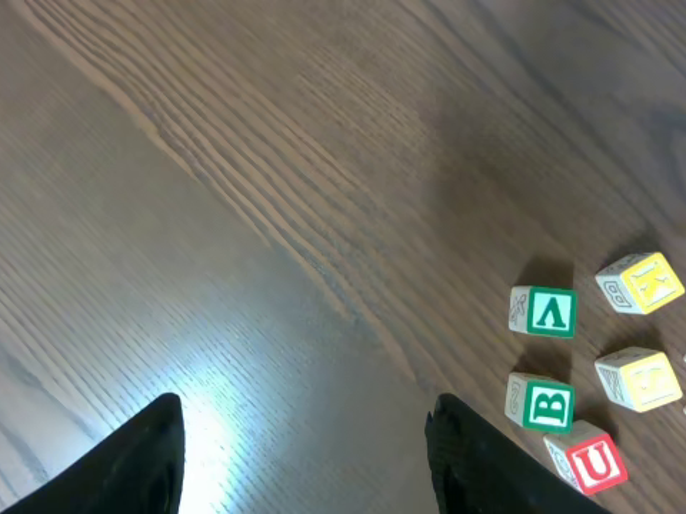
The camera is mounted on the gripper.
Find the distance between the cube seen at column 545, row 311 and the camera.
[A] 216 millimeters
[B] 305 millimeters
[B]
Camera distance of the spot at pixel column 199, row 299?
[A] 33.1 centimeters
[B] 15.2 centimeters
[A]
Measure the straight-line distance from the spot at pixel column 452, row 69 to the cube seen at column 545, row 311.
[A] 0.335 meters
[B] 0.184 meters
[B]
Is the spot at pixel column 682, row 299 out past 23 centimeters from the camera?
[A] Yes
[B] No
[A]
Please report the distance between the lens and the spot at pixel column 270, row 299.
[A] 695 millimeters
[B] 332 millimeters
[B]
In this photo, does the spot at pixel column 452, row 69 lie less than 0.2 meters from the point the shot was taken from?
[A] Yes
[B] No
[B]
